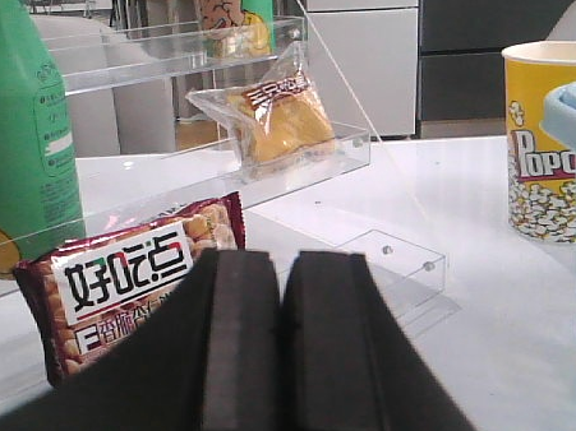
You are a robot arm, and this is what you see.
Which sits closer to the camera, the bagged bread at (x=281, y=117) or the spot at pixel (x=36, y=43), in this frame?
the spot at pixel (x=36, y=43)
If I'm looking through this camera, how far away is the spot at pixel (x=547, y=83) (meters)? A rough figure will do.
0.54 meters
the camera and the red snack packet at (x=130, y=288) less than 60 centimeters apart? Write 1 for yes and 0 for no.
1
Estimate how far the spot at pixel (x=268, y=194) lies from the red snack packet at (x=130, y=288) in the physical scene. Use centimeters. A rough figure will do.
15 centimeters
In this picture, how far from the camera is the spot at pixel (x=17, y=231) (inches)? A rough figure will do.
14 inches
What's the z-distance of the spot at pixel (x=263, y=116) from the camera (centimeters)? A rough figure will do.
47 centimeters
